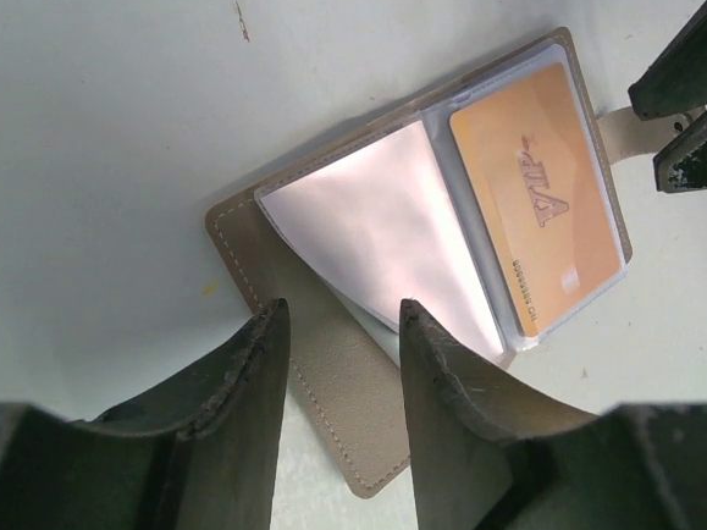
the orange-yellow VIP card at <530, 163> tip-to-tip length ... 3.4 in.
